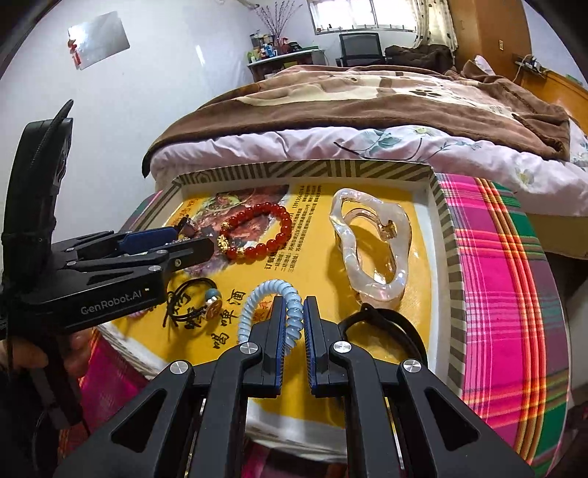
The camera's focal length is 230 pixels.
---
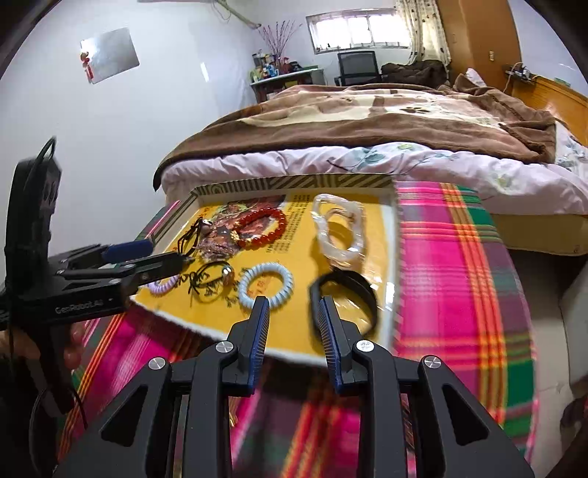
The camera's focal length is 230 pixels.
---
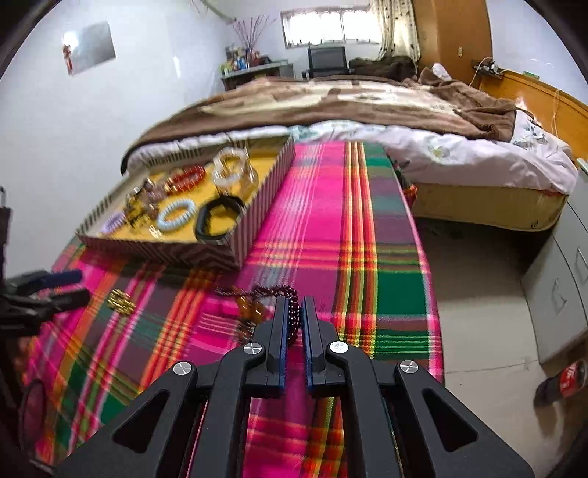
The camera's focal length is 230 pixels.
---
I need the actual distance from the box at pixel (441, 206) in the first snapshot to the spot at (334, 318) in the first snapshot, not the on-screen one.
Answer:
About 0.121 meters.
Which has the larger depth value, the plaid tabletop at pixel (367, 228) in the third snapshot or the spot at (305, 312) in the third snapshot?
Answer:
The plaid tabletop at pixel (367, 228) in the third snapshot.
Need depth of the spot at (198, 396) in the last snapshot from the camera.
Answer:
About 0.062 meters.
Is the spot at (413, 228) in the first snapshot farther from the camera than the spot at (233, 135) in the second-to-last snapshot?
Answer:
No.
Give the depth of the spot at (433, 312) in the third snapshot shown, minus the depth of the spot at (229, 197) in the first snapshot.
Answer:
-0.140 meters.
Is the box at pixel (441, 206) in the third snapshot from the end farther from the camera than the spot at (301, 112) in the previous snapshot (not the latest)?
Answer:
No.
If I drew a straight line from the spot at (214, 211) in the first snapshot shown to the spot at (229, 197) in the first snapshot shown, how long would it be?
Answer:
About 0.029 meters.
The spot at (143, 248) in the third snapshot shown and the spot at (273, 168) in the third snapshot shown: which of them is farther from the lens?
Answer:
The spot at (273, 168) in the third snapshot shown.
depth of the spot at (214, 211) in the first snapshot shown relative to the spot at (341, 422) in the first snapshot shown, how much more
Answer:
About 0.159 meters.
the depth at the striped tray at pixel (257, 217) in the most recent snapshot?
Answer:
About 0.209 meters.
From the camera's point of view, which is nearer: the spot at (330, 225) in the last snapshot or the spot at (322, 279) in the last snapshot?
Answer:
The spot at (322, 279) in the last snapshot.
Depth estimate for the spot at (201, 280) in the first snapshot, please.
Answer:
About 0.186 meters.
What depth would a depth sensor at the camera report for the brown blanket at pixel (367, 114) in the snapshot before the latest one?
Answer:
About 0.749 meters.
